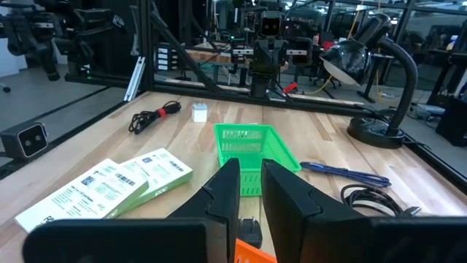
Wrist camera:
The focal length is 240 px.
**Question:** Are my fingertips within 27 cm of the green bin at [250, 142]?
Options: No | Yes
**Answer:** No

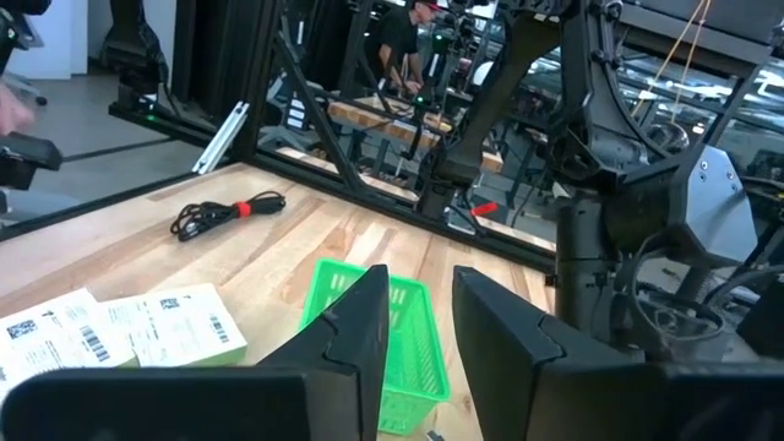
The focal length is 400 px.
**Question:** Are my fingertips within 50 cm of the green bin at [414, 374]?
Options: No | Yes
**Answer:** Yes

